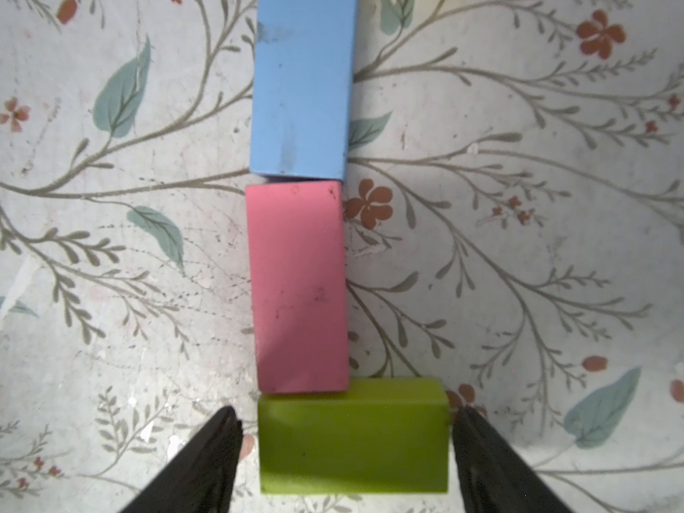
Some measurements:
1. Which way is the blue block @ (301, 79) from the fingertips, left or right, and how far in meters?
0.015 left
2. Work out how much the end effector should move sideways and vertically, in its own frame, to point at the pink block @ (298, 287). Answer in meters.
0.016 left; 0.036 up
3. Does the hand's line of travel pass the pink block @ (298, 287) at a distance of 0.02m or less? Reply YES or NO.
NO
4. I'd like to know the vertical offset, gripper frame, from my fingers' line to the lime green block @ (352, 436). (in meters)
0.005 down
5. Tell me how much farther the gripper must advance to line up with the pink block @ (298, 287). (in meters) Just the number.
0.016
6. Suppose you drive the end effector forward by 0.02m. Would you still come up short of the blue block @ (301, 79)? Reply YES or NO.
YES
